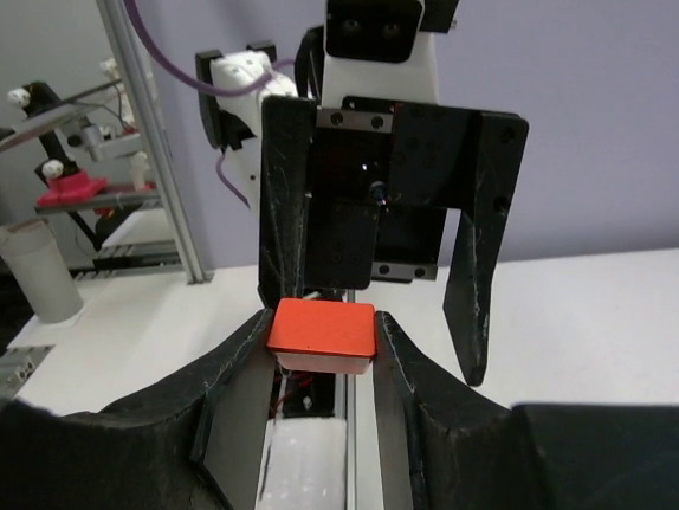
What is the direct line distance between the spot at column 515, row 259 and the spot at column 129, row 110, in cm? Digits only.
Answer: 82.0
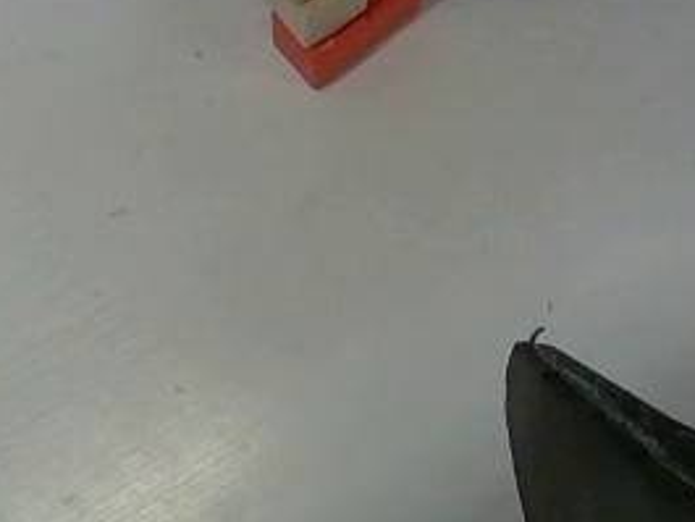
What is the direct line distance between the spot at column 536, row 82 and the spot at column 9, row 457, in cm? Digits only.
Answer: 26.2
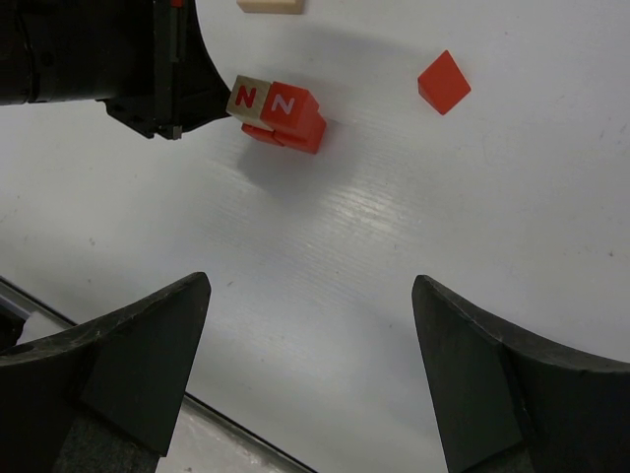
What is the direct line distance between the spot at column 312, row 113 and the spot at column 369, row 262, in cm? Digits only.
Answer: 12.4
